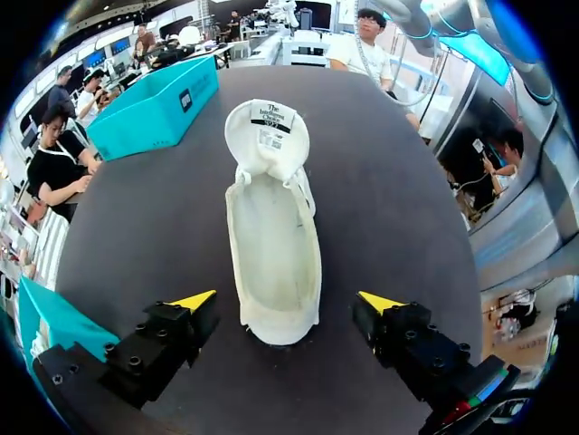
Question: What's the camera depth reading for pixel (x=293, y=127)? Round it.
Answer: 5 inches

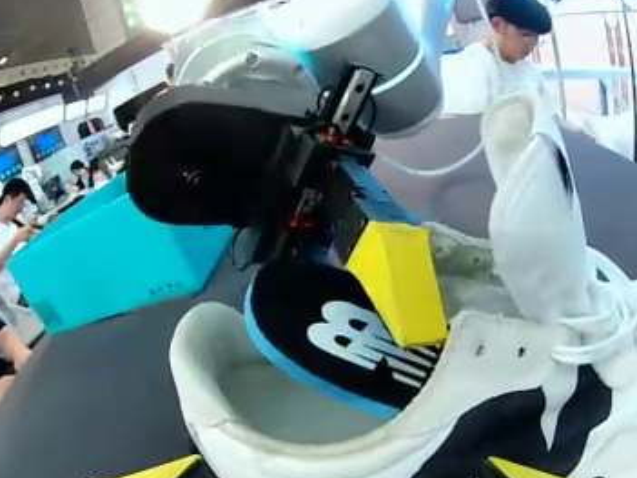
Question: What's the camera depth reading for pixel (x=77, y=95)? Round it.
Answer: 233 inches

